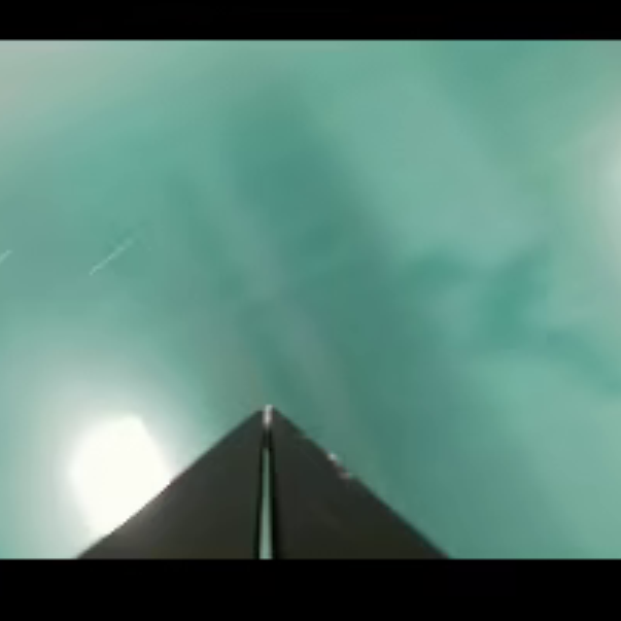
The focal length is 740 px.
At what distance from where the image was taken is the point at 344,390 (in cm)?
45.1

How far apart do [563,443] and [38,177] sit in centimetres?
37.2

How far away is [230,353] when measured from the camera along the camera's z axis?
455 millimetres

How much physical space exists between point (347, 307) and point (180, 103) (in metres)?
0.180

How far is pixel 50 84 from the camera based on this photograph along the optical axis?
0.500 metres

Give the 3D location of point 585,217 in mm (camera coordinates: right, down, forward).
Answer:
(172, -58, 474)

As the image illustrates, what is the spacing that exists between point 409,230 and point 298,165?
8.3 centimetres

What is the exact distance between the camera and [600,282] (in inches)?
18.31

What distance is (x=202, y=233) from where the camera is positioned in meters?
0.470

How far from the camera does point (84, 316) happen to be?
46.4 cm

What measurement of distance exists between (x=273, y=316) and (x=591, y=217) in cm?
20.9

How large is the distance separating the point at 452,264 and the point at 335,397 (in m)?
0.110

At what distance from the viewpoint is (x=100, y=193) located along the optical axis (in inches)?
18.97

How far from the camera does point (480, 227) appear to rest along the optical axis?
0.470m

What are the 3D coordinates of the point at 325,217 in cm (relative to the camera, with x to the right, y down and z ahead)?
(1.0, -5.9, 47.1)

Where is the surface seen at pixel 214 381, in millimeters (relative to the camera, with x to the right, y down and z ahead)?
(-59, 44, 453)

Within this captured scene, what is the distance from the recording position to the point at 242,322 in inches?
18.00

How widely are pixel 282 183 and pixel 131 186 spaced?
0.099 m
